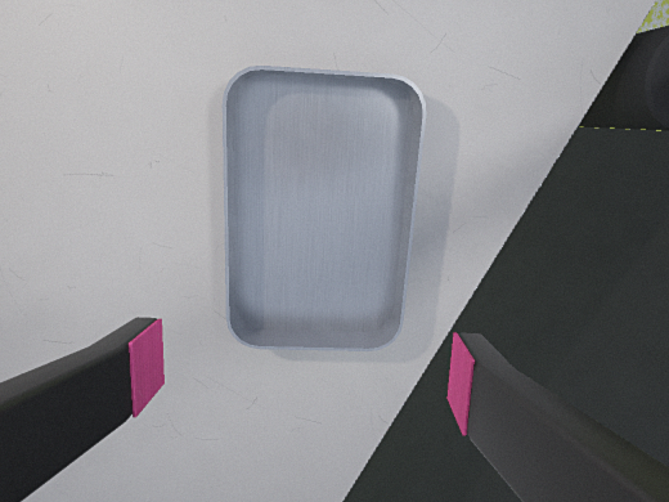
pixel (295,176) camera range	0.380 meters
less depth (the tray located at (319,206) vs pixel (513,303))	The tray located at (319,206)
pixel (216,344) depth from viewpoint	0.429 meters
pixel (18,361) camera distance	0.423 meters
